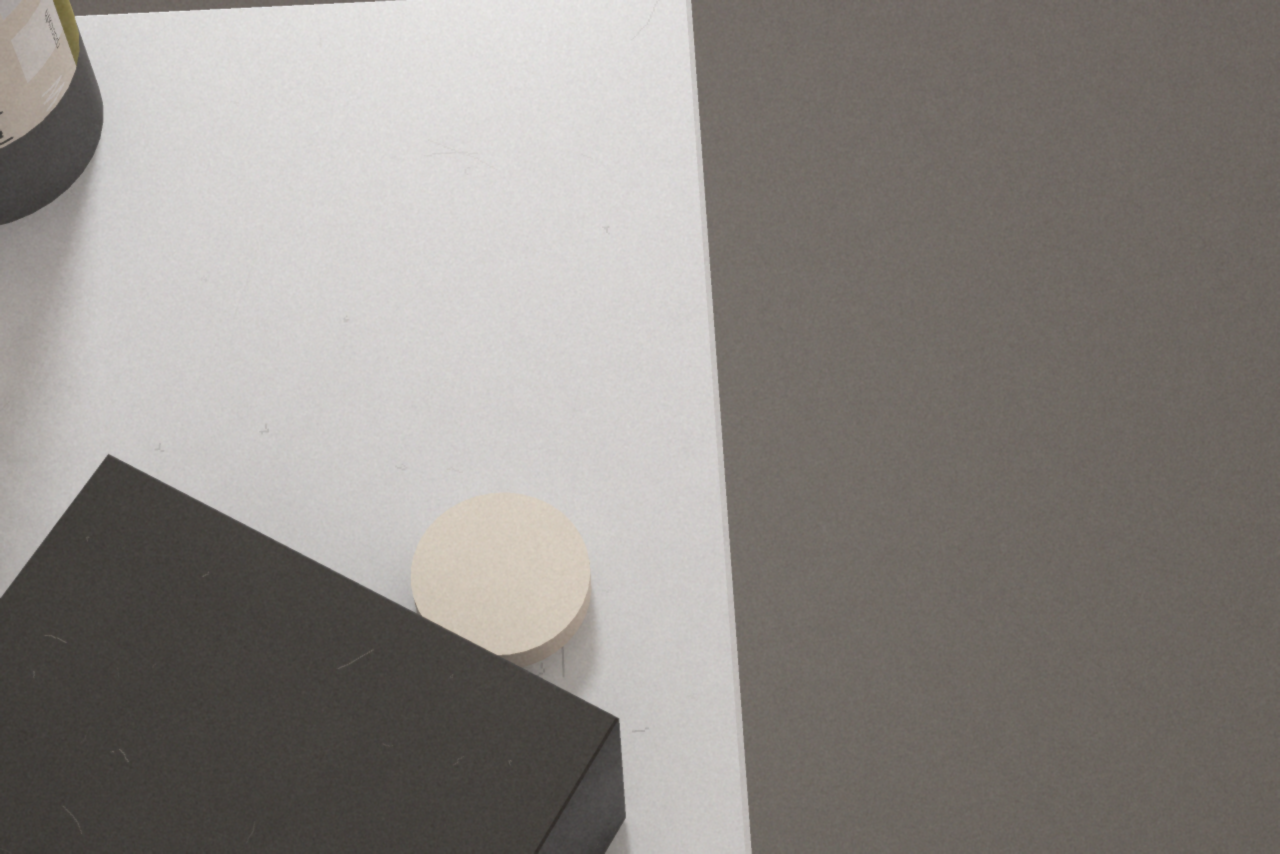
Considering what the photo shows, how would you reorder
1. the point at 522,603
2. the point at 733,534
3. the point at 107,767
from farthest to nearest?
the point at 733,534 > the point at 522,603 > the point at 107,767

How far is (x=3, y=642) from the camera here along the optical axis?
0.690m

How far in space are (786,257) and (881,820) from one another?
17.24 inches

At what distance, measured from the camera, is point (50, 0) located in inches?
31.60

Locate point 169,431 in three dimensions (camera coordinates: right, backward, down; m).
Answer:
(-0.154, -0.813, 0.001)

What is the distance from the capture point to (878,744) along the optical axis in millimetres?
1639

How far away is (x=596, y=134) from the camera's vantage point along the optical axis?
867 millimetres

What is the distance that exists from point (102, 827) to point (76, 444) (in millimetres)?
184

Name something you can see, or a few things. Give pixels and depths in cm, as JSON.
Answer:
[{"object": "cap", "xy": [504, 575], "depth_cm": 77.3}]

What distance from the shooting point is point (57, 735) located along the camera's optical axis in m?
0.676

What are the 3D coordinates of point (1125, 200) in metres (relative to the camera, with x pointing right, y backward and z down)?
(0.361, -1.842, -0.168)

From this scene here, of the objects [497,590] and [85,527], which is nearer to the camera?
[85,527]

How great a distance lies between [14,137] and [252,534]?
197mm

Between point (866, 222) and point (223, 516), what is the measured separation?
46.41 inches

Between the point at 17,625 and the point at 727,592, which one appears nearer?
the point at 17,625

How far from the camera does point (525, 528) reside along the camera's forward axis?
0.780 metres

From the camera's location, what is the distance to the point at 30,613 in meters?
0.694

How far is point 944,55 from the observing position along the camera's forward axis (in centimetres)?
191.0
